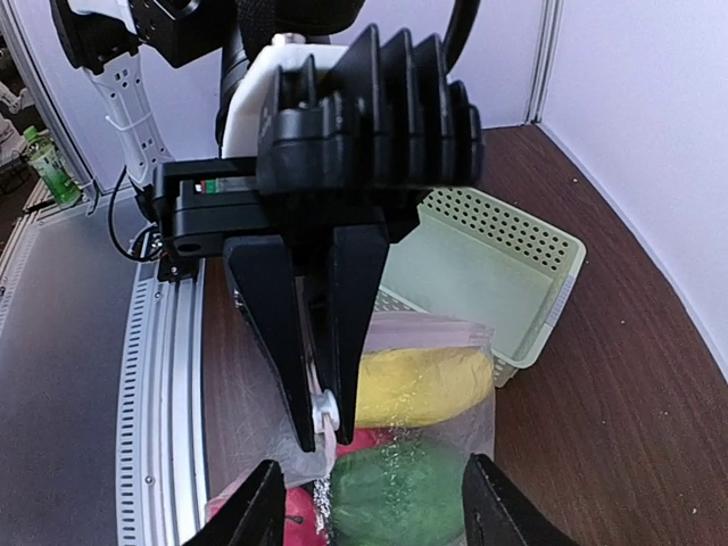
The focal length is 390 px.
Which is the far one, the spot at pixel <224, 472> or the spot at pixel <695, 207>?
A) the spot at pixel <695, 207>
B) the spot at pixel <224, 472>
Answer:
A)
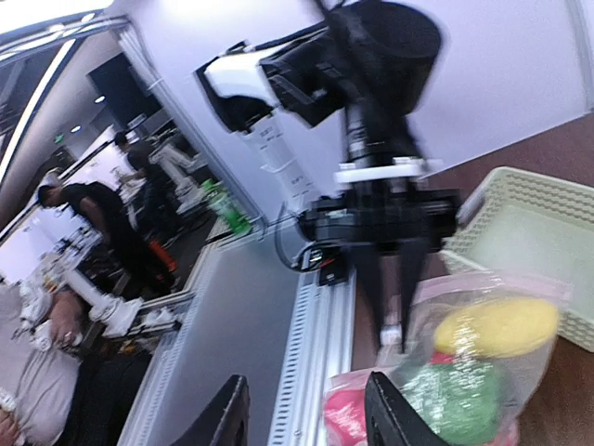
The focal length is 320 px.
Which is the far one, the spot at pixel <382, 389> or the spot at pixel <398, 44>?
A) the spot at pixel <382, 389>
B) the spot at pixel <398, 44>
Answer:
B)
